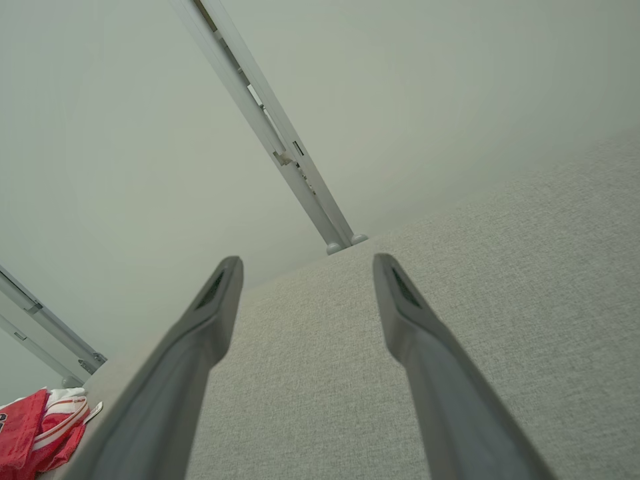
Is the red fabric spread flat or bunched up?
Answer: bunched up
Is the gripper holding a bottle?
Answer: No, there is nothing between the gripper's fingers.
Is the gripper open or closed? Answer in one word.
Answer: Open
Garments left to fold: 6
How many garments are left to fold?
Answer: There are 6 garments left to fold.
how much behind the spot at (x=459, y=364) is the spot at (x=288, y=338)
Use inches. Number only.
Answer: 11.5
